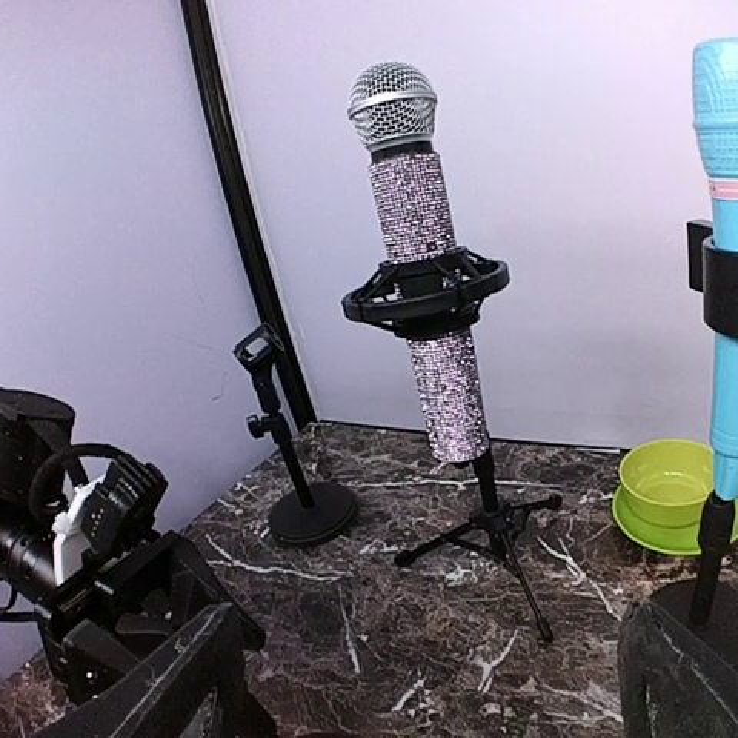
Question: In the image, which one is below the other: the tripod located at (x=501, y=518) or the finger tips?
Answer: the finger tips

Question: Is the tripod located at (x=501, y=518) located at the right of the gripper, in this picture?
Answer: yes

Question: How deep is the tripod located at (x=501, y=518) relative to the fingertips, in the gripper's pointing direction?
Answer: 29.4 cm

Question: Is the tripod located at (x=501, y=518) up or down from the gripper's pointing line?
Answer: down

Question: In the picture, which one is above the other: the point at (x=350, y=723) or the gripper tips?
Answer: the gripper tips

